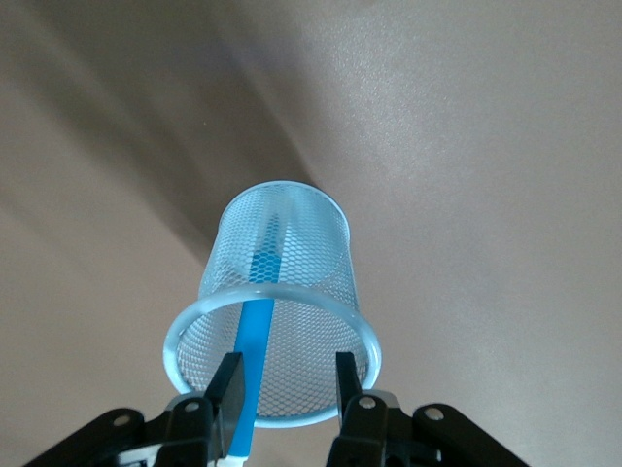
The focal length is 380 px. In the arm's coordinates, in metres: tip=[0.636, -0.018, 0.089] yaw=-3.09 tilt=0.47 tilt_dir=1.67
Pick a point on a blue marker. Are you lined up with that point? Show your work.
Blue marker: pixel (254, 336)
Going straight down, the gripper lands at: (290, 250)
Error right in the picture ≈ -0.016 m
Error up in the picture ≈ 0.010 m (measured parallel to the ground, though from here the point appears below the landing spot)
Picture right, in the arm's axes = (cos(yaw), sin(yaw)) = (cos(-3.09), sin(-3.09)) = (-0.999, -0.052)
Picture up, in the arm's axes = (-sin(yaw), cos(yaw)) = (0.052, -0.999)
Move = error right × picture right + error up × picture up = -0.016 × (-0.999, -0.052) + 0.010 × (0.052, -0.999) = (0.017, -0.009) m
New position = tip + move = (0.636, -0.018) + (0.017, -0.009) = (0.653, -0.027) m
Distance to move = √(0.017² + (-0.009)²) = 0.019 m
Lined up (within 0.02 m)? 0.019 < 0.02, so yes
